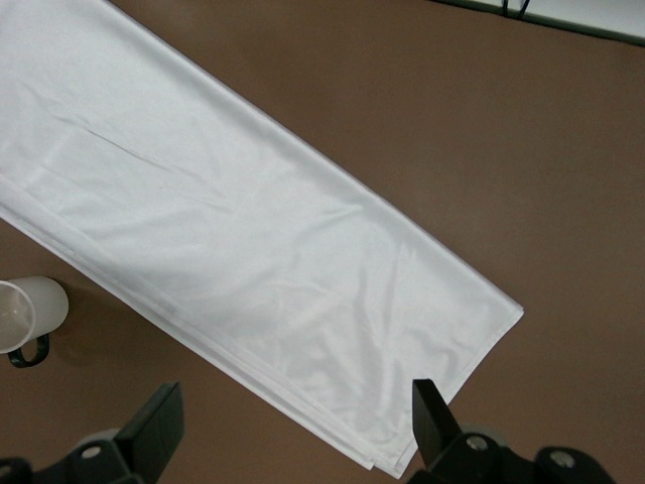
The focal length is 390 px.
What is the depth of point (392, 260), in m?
0.609
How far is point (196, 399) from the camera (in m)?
0.595
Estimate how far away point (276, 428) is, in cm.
60.4
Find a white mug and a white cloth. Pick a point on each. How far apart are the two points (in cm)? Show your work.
White mug: pixel (34, 305), depth ≈ 51.2 cm
White cloth: pixel (142, 170), depth ≈ 58.4 cm
Offset in the image plane ≈ 22.1 cm
Depth offset = 58.4 - 51.2 = 7.2 cm
Total distance = √(offset in the image plane² + depth offset²) = √(22.1² + 7.2²) = 23.2 cm
